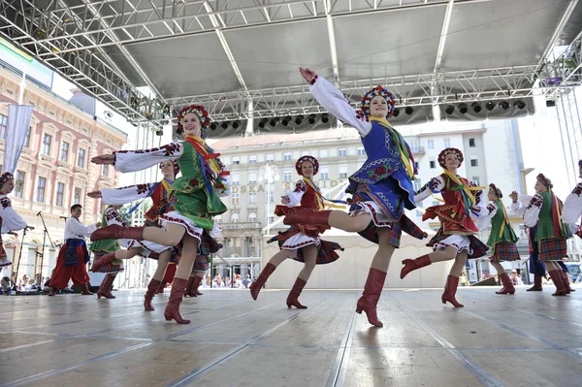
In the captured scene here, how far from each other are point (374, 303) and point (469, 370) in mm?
1121

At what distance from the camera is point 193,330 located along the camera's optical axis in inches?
76.2

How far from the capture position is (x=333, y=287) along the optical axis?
1102 cm

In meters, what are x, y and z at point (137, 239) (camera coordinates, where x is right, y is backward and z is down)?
(-0.89, -2.38, 0.26)

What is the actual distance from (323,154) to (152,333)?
35.8 metres

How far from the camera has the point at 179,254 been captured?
13.8 feet

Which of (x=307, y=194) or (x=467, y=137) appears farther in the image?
(x=467, y=137)

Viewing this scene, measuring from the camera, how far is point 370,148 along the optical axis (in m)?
2.46

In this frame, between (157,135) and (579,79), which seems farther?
(157,135)

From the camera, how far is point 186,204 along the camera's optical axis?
259 centimetres

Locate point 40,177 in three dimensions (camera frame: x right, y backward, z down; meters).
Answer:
(-11.94, -19.69, -0.79)

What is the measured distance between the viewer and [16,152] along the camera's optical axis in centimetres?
954

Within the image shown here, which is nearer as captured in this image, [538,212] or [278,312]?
[278,312]

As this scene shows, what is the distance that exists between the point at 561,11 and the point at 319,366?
9.48m

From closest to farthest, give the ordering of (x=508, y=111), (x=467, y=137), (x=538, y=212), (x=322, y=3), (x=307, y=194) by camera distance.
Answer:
(x=307, y=194)
(x=538, y=212)
(x=322, y=3)
(x=508, y=111)
(x=467, y=137)

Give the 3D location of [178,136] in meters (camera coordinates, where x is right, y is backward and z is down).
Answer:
(-3.19, -11.77, -1.63)

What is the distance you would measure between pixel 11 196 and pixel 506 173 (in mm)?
35344

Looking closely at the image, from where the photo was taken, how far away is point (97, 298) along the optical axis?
17.3ft

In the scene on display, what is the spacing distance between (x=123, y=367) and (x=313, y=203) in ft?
9.24

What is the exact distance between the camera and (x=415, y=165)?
262cm

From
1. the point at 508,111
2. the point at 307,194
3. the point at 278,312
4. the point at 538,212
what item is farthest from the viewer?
the point at 508,111

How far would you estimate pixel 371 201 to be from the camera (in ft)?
7.55

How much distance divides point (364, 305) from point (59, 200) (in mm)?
22231
